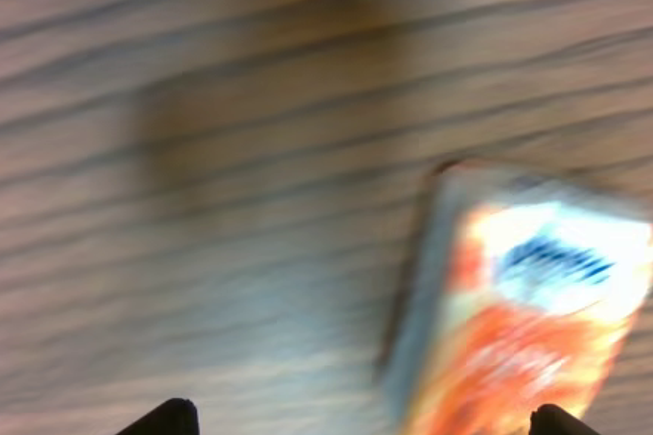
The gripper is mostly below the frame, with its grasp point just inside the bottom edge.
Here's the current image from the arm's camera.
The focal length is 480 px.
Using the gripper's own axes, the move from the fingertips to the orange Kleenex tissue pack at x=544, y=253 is 5 centimeters to the right, 2 centimeters up and 5 centimeters forward.
